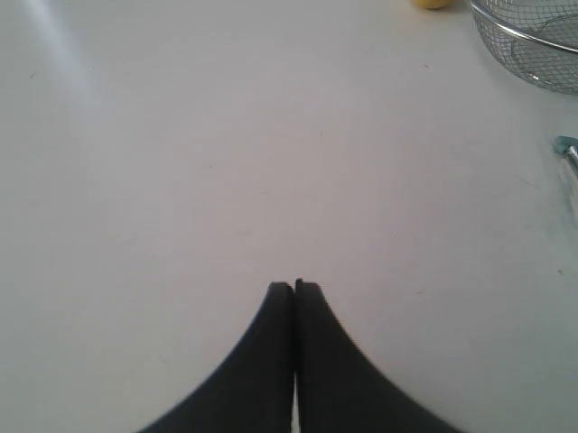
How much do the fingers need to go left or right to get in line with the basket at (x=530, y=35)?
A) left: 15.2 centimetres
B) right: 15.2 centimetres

B) right: 15.2 centimetres

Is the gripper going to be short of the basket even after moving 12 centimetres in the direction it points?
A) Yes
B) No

A) Yes

